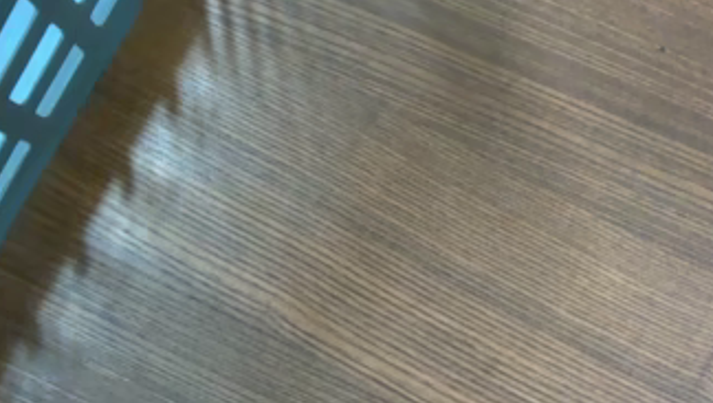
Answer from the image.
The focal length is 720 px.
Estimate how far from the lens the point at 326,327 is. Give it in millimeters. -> approximately 282 mm
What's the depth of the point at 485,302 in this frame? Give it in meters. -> approximately 0.282 m
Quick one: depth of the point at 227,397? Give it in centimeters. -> approximately 27.9 cm
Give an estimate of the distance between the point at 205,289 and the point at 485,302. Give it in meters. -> approximately 0.111 m
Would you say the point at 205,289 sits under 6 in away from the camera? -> nope
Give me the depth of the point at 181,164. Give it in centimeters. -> approximately 29.1 cm
